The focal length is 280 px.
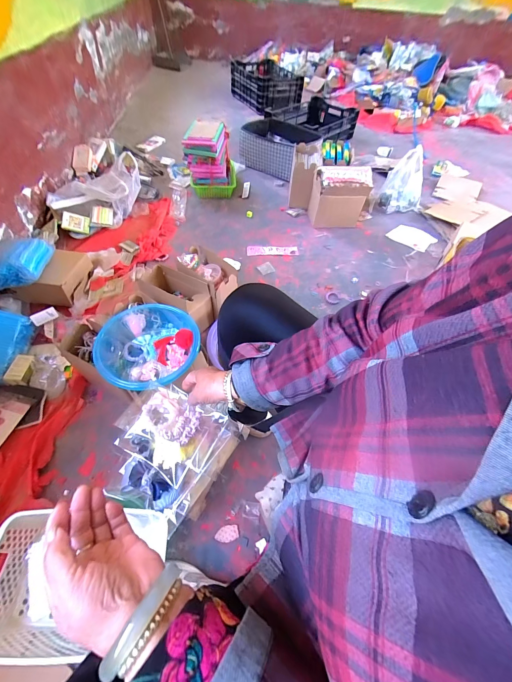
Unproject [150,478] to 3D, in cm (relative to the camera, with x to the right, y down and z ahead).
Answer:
(-18.2, 23.6, 47.3)

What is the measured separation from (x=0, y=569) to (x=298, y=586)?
561 millimetres

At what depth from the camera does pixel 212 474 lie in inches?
20.61

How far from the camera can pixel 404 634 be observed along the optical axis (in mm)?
143

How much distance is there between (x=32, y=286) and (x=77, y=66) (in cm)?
164.3

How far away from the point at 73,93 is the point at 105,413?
1.923 m

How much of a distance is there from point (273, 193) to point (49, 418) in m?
1.551

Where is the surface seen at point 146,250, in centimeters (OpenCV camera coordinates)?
(-49.1, -40.7, 123.4)

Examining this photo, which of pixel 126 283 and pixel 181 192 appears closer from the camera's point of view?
pixel 126 283

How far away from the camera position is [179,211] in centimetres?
142.1

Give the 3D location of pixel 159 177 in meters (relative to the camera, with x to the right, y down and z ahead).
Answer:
(-0.581, -0.978, 1.652)

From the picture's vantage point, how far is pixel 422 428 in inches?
6.87

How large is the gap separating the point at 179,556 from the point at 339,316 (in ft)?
2.097

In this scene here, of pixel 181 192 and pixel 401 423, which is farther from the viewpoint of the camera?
pixel 181 192

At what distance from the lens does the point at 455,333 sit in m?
0.185

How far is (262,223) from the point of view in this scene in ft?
4.693

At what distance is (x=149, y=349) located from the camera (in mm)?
682

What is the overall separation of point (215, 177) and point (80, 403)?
4.164 feet

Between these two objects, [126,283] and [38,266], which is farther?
[126,283]

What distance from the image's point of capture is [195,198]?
1.563m

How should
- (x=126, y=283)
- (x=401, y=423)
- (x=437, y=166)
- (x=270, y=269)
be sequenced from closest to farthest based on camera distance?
(x=401, y=423) < (x=126, y=283) < (x=270, y=269) < (x=437, y=166)

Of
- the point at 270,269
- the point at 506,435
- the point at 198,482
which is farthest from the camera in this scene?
the point at 270,269

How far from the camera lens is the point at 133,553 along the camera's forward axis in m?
0.255
